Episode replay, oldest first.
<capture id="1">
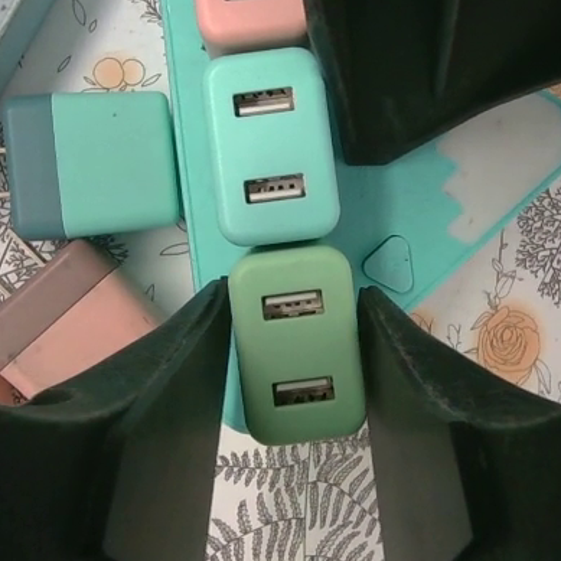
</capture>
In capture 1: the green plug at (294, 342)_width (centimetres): 2.5
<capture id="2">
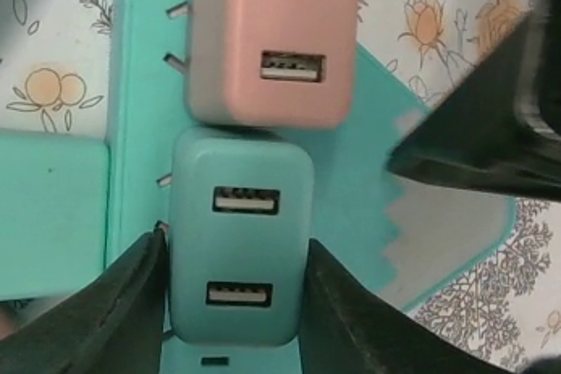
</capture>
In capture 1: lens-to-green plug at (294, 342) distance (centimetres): 11.7
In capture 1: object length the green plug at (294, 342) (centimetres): 4.0
